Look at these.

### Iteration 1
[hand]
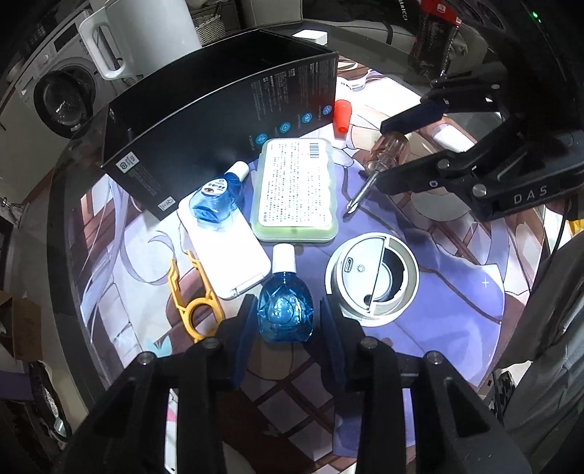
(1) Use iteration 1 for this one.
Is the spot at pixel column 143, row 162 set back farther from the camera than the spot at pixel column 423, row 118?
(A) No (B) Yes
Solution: A

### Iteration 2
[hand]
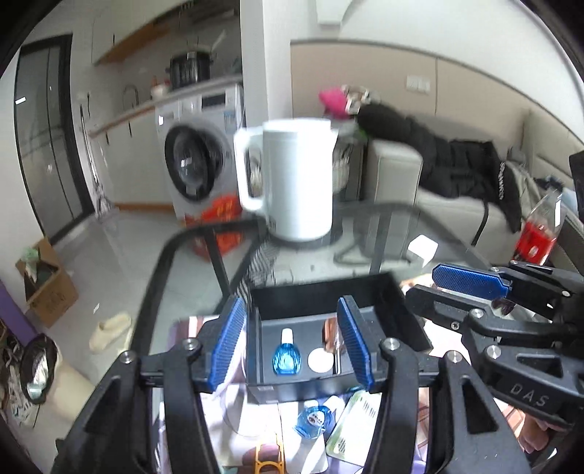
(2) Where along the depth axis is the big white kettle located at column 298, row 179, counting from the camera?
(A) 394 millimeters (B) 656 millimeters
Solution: A
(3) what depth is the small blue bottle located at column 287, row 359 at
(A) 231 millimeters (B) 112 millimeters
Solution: A

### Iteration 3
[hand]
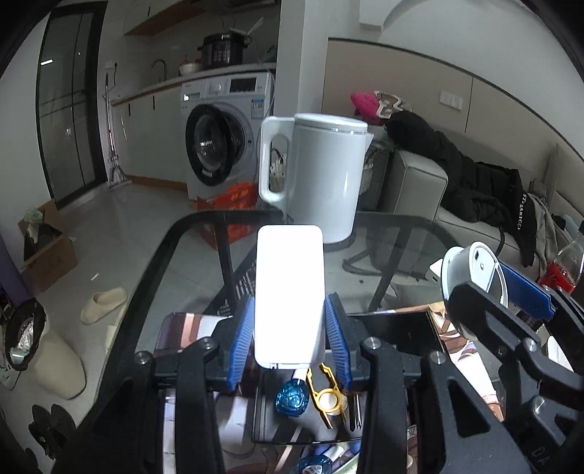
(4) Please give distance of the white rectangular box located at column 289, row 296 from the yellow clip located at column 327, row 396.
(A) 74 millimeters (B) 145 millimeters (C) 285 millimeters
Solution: B
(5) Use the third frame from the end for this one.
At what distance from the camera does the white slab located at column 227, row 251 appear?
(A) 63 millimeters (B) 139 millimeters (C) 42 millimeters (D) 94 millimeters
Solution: B
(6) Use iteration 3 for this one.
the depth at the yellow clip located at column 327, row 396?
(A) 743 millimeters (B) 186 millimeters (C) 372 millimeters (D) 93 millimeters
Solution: B
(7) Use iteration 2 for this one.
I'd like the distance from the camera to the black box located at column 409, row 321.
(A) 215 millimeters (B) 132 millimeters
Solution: A
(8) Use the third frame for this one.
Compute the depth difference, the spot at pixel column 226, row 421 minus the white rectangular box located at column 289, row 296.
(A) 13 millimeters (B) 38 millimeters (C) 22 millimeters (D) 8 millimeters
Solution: B
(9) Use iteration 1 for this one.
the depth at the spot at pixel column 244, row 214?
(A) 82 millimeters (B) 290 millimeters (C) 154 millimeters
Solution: C
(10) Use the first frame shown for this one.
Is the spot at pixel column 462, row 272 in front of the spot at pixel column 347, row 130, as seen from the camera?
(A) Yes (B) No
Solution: A
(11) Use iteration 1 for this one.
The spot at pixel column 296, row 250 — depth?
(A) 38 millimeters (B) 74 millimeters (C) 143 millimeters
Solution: C
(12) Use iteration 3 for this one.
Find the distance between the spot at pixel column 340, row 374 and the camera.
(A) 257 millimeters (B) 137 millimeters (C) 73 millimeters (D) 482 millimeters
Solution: C
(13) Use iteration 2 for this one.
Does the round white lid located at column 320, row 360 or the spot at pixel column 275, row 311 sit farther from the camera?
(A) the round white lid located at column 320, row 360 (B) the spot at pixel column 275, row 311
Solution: B
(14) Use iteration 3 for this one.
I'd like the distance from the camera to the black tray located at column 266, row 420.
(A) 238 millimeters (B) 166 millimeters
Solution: B
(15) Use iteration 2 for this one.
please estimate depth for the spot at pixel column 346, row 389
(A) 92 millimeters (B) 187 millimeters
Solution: B
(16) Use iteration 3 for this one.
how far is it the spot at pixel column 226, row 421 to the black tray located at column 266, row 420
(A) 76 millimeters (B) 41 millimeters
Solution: B
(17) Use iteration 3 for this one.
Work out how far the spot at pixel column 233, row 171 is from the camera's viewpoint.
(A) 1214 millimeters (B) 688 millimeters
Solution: A
